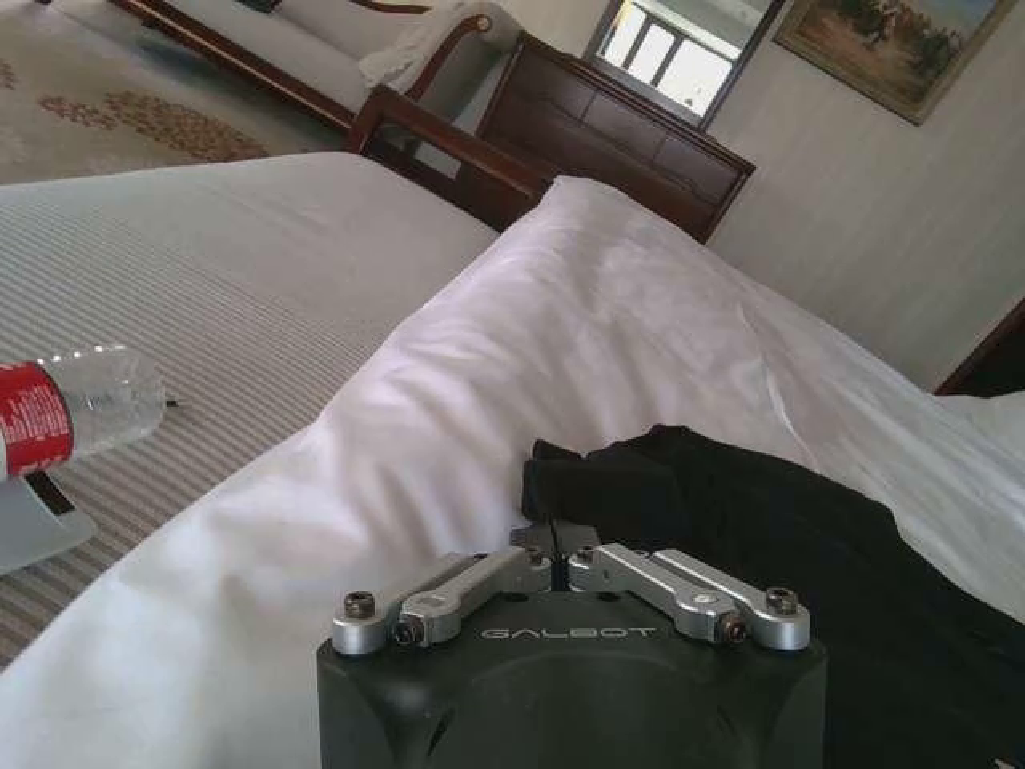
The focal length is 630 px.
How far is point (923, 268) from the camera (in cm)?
314.8
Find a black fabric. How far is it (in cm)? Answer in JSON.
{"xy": [926, 664], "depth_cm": 33.3}
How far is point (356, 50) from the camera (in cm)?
305.0
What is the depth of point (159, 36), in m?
3.17
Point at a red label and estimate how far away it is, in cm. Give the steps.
Location: (34, 412)
Edge pixels: (28, 364), (41, 469)
Size in pixels = sqrt((41 - 28)**2 + (469 - 364)**2) = 106 px
Real size ~ 5.8 cm
Distance = focal length * real size / size in pixels = 630 * 5.8 / 106 = 34.5 cm
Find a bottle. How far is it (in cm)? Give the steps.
Location: (87, 401)
Edge pixels: (66, 354), (86, 453)
Size in pixels = sqrt((86 - 66)**2 + (453 - 354)**2) = 101 px
Real size ~ 5.9 cm
Distance = focal length * real size / size in pixels = 630 * 5.9 / 101 = 36.8 cm
